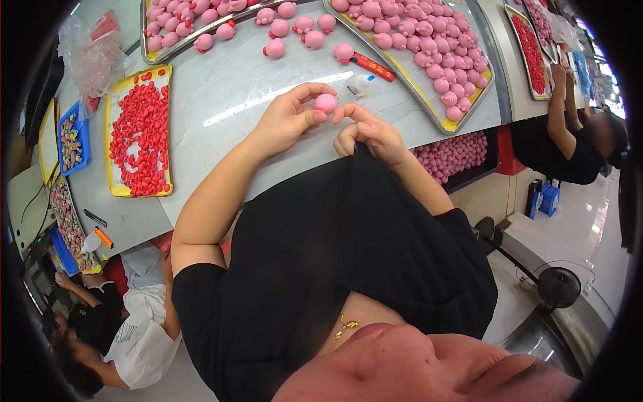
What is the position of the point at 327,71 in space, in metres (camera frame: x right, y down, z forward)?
(0.008, -0.209, 0.283)

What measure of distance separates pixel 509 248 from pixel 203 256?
7.845 feet

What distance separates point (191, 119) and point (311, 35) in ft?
0.78

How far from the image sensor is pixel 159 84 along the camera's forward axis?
0.768 feet

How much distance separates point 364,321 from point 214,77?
39.2 centimetres

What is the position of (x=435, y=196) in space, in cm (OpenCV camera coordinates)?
(19.5, -0.8, 31.7)

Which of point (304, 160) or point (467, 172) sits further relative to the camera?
point (467, 172)

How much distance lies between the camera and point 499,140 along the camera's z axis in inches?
30.96

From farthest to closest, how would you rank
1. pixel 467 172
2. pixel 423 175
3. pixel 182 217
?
pixel 467 172 > pixel 423 175 > pixel 182 217

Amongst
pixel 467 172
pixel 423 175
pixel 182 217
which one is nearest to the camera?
pixel 182 217

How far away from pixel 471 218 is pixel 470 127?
1.92m

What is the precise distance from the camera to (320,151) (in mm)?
313

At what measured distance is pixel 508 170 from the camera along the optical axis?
2.779 feet

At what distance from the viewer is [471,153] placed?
835mm

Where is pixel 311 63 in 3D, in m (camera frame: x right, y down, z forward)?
(-0.018, -0.220, 0.274)

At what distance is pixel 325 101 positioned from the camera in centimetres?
24.6

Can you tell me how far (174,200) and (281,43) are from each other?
0.34 meters

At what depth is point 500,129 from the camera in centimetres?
72.5

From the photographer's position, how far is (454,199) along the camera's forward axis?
1.37m

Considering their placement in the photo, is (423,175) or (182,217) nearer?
(182,217)

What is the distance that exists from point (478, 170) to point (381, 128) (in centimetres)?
97.5

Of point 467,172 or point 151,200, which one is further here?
point 467,172

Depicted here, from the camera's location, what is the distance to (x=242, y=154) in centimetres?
24.8
